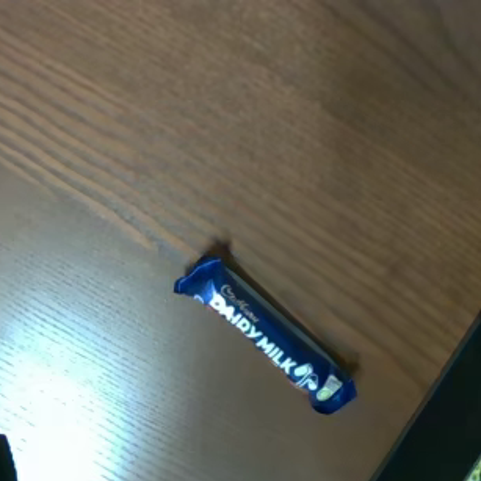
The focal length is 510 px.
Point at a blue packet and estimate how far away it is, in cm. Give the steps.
Pixel: (213, 284)
Opposite edges: (191, 269), (349, 400)
Size in pixels = sqrt((349 - 191)^2 + (400 - 269)^2) = 205 px
Real size: about 14.2 cm
Depth = focal length * real size / size in pixels = 510 * 14.2 / 205 = 35.3 cm
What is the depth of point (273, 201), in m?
0.354
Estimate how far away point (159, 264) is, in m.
0.355
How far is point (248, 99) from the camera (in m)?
0.344
